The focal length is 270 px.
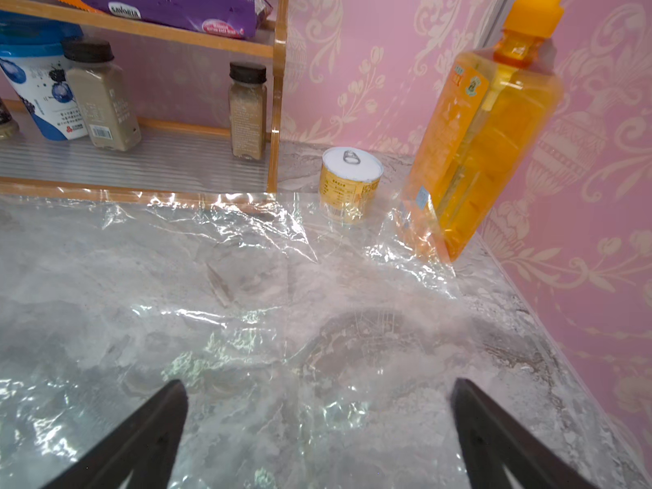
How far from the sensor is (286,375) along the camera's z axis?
0.205m

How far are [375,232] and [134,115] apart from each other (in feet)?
1.110

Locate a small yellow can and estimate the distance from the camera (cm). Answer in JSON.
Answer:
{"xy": [351, 186], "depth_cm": 31.7}

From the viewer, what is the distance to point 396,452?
7.32 inches

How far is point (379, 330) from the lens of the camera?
25.0 cm

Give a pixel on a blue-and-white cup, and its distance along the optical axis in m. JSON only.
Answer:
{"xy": [37, 91], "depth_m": 0.283}

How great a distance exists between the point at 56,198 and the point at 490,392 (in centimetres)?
44.2

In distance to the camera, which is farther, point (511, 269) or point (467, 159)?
point (511, 269)

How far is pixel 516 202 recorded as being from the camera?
39.2 centimetres

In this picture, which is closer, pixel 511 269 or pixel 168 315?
pixel 168 315

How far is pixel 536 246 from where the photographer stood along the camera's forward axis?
355 mm

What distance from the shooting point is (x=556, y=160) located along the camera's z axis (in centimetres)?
34.9

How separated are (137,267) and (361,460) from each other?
0.234 meters

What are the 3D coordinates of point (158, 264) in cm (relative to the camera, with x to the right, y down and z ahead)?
(-15.7, 1.7, 24.9)

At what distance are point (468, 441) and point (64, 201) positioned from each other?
377 mm

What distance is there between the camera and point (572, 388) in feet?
0.832

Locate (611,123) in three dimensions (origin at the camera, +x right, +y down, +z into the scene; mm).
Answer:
(301, -119, 302)

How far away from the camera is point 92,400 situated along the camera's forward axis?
0.170 m
